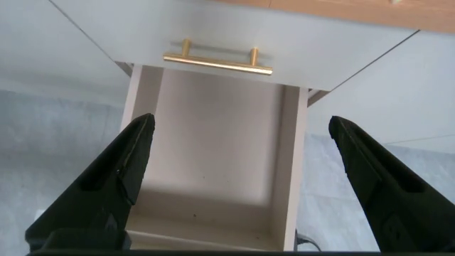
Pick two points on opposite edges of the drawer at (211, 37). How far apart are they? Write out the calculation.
Physical span ~ 41.7 cm
Endpoints: (69, 17), (372, 60)
Span in pixels = sqrt((372 - 69)**2 + (60 - 17)**2) = 306 px
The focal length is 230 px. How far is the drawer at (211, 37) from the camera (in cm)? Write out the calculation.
Distance from the camera = focal length * physical span / span in pixels = 230 * 41.7 / 306 = 31.3 cm
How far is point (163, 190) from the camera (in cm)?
57.2
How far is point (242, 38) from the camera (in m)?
0.305
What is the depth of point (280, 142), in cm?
56.7
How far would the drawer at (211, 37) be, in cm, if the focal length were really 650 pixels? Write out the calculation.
Distance from the camera = focal length * physical span / span in pixels = 650 * 41.7 / 306 = 88.6 cm
